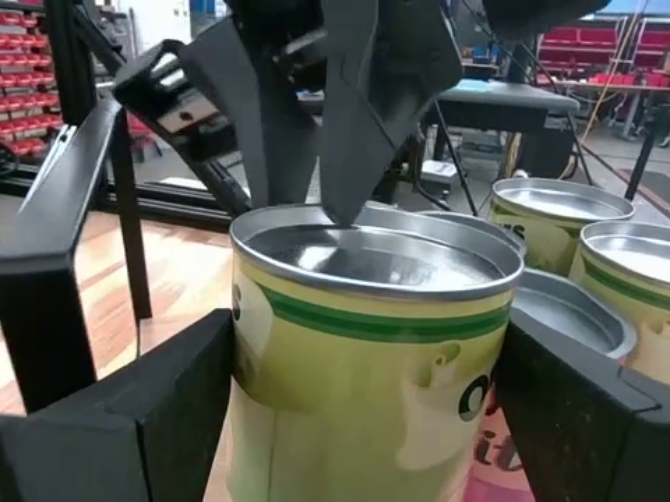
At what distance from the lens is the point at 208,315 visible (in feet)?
0.32

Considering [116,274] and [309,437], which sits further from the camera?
[116,274]

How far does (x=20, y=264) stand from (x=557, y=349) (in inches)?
3.54

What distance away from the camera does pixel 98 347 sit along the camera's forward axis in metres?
0.33

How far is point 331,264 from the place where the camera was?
4.83 inches

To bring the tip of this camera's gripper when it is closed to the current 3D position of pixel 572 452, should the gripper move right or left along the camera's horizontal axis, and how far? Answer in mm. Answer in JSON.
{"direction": "right", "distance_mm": 33}

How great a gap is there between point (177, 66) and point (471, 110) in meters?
0.82

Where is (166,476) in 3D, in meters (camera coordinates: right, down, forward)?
(-0.026, 0.035, 0.069)

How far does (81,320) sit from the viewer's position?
0.230ft

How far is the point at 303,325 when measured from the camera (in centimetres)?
8.3

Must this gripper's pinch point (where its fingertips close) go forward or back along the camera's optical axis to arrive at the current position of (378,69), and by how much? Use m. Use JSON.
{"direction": "forward", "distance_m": 0.046}

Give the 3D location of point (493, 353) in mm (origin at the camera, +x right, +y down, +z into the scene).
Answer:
(32, 21, 93)

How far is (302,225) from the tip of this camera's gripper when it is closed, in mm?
36

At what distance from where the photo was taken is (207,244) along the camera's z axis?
508mm

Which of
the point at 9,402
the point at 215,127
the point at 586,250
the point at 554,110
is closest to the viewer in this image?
the point at 586,250

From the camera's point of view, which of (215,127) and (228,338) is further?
(215,127)

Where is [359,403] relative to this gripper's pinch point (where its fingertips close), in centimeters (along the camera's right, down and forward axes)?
(0.0, 0.9, -2.5)

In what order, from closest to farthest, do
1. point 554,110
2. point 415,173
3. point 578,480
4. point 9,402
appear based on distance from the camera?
point 578,480 < point 9,402 < point 415,173 < point 554,110

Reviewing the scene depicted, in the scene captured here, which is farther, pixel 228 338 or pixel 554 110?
pixel 554 110

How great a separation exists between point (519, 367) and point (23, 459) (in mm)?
81

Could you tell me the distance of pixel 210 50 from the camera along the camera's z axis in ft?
0.52

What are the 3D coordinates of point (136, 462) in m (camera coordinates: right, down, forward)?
(-0.027, 0.029, 0.060)

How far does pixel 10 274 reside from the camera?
6.4 cm

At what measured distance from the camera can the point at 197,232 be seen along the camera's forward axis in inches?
21.25

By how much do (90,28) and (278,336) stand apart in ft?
1.78

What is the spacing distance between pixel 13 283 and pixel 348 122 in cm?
9.4
